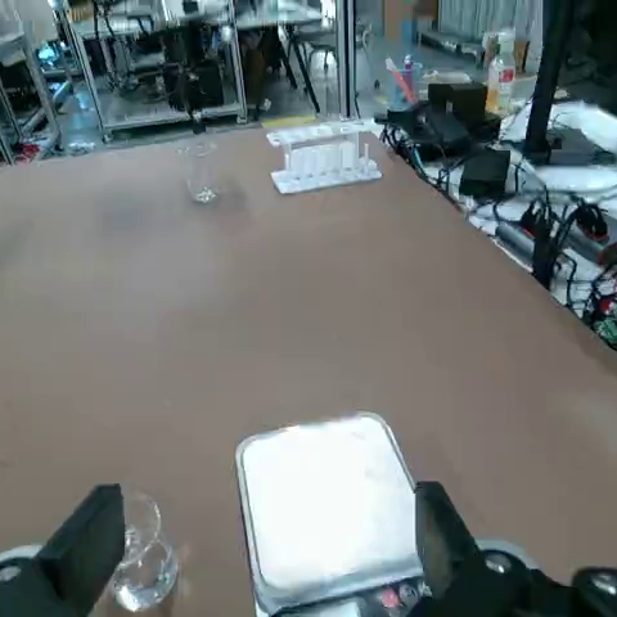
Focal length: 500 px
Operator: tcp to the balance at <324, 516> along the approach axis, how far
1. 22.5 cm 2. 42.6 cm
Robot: 1
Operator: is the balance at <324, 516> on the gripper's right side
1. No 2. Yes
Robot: 2
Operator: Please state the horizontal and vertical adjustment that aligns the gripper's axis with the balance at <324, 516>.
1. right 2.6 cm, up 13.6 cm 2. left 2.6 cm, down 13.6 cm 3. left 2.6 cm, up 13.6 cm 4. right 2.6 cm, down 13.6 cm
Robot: 4
